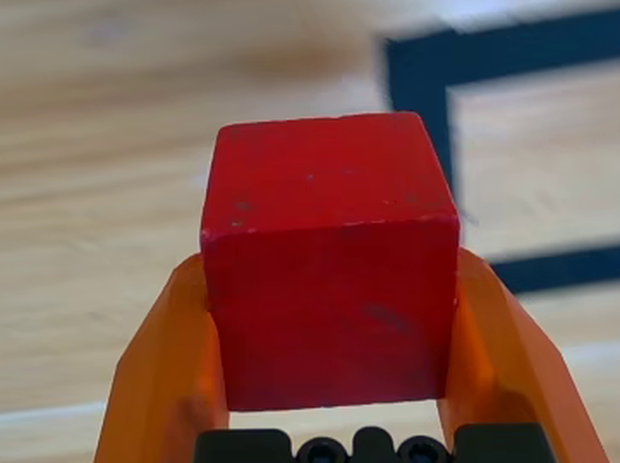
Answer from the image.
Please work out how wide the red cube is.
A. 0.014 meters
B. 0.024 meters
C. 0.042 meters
C
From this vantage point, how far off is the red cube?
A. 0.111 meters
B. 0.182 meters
A
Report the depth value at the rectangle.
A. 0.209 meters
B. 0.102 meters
A
